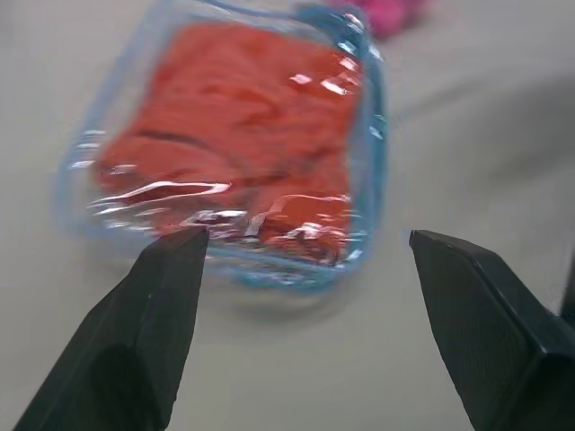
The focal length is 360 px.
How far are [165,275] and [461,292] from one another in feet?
0.20

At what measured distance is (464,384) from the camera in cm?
7.0

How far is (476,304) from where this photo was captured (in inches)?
2.67

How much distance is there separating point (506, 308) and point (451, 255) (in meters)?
0.02

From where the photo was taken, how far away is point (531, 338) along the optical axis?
0.06 m

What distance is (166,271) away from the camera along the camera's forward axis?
0.229 feet

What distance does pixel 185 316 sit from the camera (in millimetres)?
78

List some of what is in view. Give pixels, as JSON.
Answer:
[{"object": "cloth", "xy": [242, 153]}]

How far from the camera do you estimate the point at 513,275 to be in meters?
0.07

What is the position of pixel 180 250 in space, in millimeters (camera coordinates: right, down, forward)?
(-24, 7, 78)

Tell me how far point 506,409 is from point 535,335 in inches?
0.60

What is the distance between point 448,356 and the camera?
7.6 cm

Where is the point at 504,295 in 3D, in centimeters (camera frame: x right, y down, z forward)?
(3.9, 1.4, 6.3)

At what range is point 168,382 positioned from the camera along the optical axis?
6.8 cm
